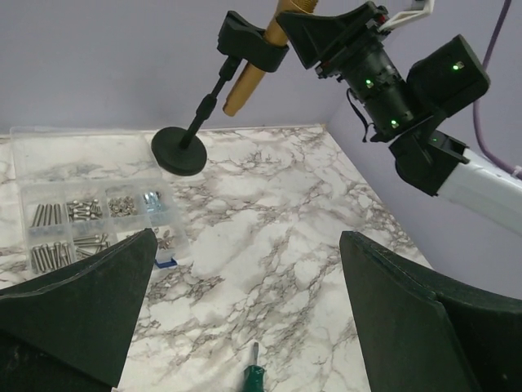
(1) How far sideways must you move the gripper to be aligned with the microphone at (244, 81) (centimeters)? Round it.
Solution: I'd say 2 centimeters left.
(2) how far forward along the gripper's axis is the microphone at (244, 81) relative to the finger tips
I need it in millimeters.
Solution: The microphone at (244, 81): 372 millimeters.
